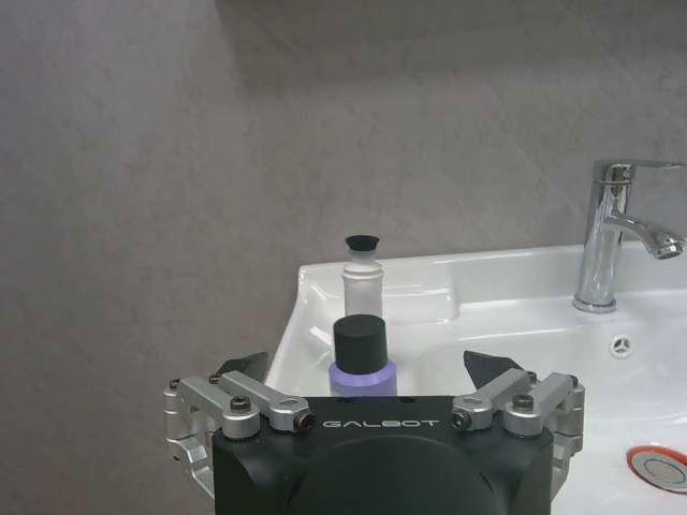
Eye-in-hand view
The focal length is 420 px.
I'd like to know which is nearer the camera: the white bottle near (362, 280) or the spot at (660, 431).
the white bottle near (362, 280)
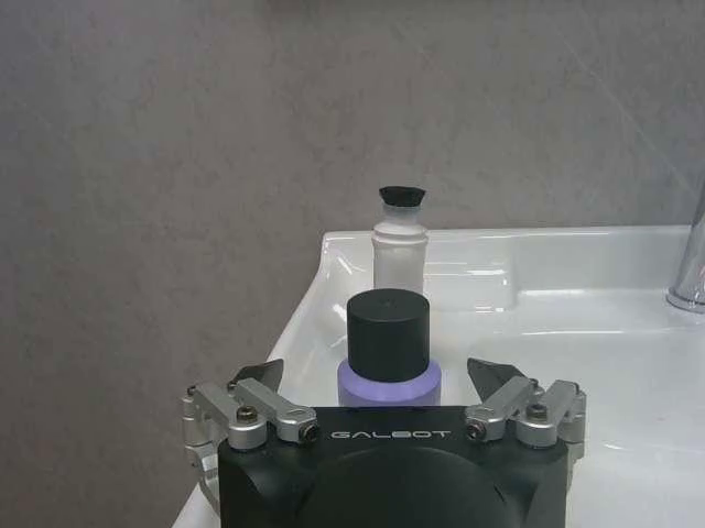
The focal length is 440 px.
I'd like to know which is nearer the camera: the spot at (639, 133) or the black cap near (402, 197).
the black cap near (402, 197)
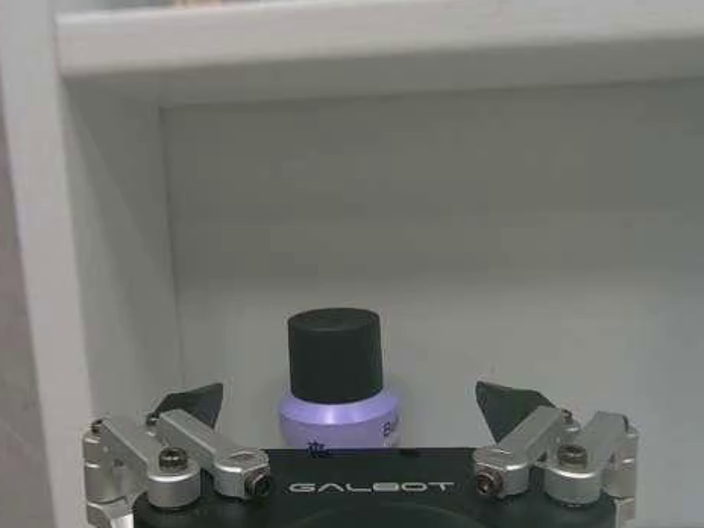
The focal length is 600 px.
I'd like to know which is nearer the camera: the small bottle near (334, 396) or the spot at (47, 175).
the spot at (47, 175)
